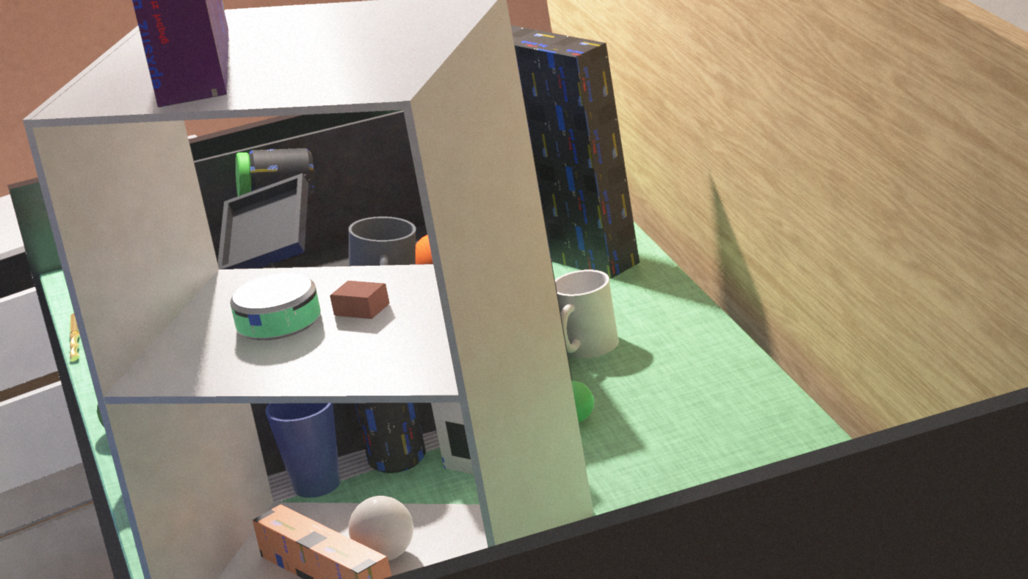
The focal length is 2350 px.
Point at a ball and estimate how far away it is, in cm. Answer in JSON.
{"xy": [382, 526], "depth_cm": 237.1}
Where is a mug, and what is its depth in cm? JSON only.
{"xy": [587, 313], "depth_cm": 275.1}
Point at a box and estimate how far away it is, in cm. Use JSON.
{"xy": [576, 150], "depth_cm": 291.8}
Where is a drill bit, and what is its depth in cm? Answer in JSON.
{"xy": [73, 338], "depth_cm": 304.2}
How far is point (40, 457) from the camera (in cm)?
371.5
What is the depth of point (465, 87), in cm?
210.7
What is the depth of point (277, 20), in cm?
224.9
